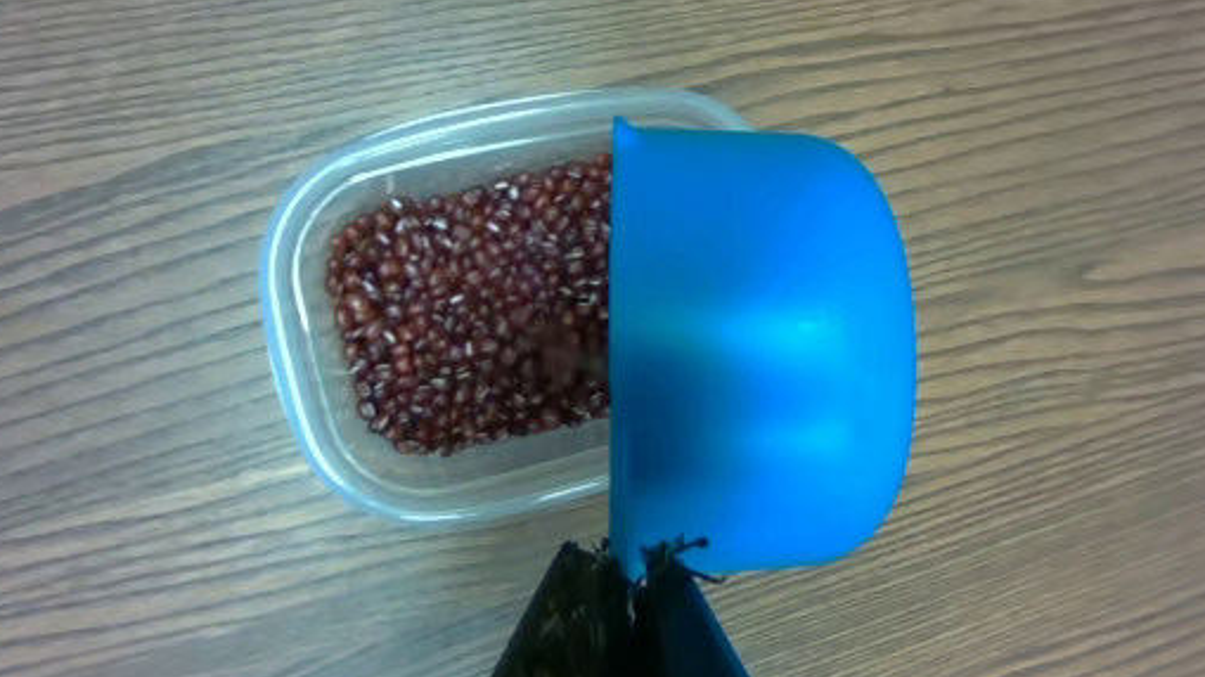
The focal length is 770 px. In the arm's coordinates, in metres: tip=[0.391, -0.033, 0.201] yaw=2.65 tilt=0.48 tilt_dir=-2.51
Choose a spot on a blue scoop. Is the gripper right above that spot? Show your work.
Blue scoop: at (791, 467)
Going straight down, the gripper lands at: (531, 413)
Gap right in the image ~ 0.020 m
Gap up in the image ~ 0.015 m (measured in the arm's xy plane; from this camera angle, the point appears below the landing spot)
Image right, in the arm's axes = (cos(yaw), sin(yaw)) = (cos(2.65), sin(2.65)) = (-0.882, 0.472)
Image up, in the arm's axes = (-sin(yaw), cos(yaw)) = (-0.472, -0.882)
Move = gap right * image right + gap up * image up = 0.020 * (-0.882, 0.472) + 0.015 * (-0.472, -0.882) = (-0.025, -0.004) m
Goal = tip + move = (0.391, -0.033) + (-0.025, -0.004) = (0.366, -0.037) m
Distance to move = sqrt((-0.025)**2 + (-0.004)**2) = 0.025 m
Lined up (within 0.02 m)? 0.025 >= 0.02, so no
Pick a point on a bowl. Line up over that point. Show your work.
Bowl: at (443, 152)
Going straight down, the gripper lands at: (531, 413)
Gap right in the image ~ -0.029 m
Gap up in the image ~ 0.081 m
Image right, in the arm's axes = (cos(yaw), sin(yaw)) = (cos(2.65), sin(2.65)) = (-0.882, 0.472)
Image up, in the arm's axes = (-sin(yaw), cos(yaw)) = (-0.472, -0.882)
Move = gap right * image right + gap up * image up = -0.029 * (-0.882, 0.472) + 0.081 * (-0.472, -0.882) = (-0.013, -0.085) m
Goal = tip + move = (0.391, -0.033) + (-0.013, -0.085) = (0.378, -0.118) m
Distance to move = sqrt((-0.013)**2 + (-0.085)**2) = 0.086 m
Lined up already (within 0.02 m)? 0.086 >= 0.02, so no
